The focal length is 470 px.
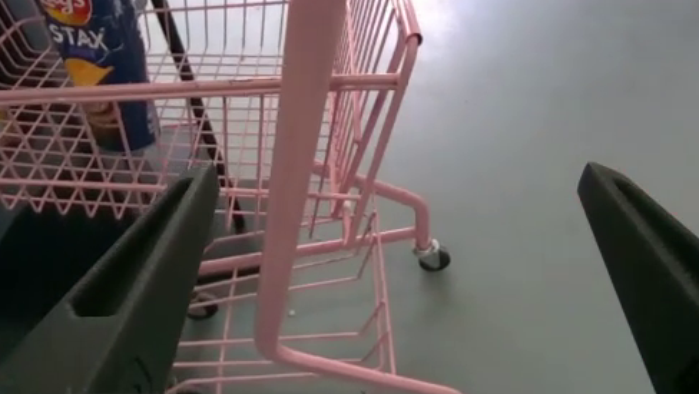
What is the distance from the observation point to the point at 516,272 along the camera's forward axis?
1058mm

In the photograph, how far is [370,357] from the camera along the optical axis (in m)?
0.833

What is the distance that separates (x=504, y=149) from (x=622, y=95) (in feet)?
1.640

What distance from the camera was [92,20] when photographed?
385mm

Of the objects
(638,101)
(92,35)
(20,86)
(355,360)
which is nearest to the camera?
(92,35)

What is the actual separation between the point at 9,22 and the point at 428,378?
0.855 m

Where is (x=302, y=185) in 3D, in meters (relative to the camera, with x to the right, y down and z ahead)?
(-0.032, -0.008, 0.335)

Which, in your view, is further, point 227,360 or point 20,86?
point 227,360

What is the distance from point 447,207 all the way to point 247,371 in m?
0.627

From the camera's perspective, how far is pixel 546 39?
1.719m

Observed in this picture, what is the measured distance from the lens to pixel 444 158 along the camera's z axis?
51.63 inches

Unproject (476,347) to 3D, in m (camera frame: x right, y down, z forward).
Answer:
(0.257, 0.304, 0.948)

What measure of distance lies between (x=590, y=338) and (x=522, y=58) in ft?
3.448

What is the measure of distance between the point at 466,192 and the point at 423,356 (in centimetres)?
46.4

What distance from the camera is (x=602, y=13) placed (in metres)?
1.836

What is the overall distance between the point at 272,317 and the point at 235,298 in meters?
0.457

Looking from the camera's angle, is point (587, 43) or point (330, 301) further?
point (587, 43)

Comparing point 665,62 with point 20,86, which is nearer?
point 20,86

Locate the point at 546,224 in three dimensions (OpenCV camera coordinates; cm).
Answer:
(48.4, 6.7, 114.4)

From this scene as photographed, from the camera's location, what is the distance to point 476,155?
1315 millimetres

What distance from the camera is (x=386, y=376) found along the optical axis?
0.635m

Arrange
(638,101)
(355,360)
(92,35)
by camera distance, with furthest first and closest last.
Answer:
(638,101), (355,360), (92,35)

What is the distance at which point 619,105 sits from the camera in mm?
1446
